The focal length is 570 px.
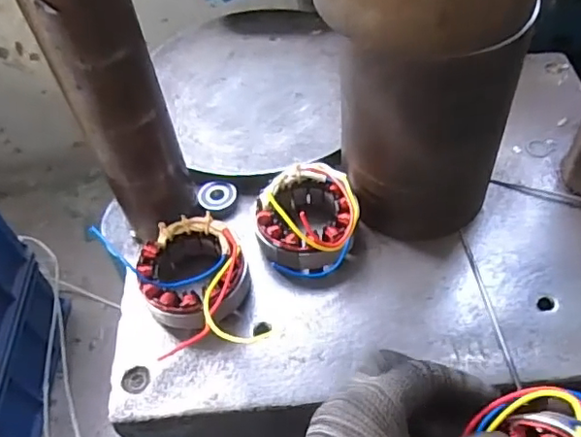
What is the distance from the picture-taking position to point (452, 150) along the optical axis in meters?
0.41

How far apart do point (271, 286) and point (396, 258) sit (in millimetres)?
109

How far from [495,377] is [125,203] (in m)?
0.33

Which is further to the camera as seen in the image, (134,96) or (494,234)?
(494,234)

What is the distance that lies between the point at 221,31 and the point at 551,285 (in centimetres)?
45.8

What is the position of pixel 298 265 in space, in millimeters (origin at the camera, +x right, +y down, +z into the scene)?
(7, 39, 462)

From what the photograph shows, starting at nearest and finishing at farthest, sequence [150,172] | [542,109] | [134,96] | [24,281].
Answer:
[134,96] → [150,172] → [542,109] → [24,281]

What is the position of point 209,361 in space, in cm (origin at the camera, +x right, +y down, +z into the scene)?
(-6.2, 11.1, 43.7)

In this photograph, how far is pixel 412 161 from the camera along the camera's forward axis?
0.42 meters

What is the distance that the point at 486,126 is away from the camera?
417mm

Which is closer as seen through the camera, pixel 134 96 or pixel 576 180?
pixel 134 96

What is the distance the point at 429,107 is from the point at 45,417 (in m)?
0.78

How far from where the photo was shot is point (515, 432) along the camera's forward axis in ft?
0.93

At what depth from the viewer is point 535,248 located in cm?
47.6

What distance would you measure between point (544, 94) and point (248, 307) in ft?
1.26

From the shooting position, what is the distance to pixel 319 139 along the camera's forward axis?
1.803 feet

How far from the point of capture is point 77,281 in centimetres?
107.7

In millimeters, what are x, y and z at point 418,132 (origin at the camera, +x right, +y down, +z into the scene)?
(89, -59, 399)

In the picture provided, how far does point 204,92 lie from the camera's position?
0.61 m

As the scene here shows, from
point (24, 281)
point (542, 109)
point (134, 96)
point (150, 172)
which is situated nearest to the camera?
point (134, 96)

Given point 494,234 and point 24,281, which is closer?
point 494,234

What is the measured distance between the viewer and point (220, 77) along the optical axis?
625 mm

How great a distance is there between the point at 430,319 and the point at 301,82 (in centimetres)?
30.1
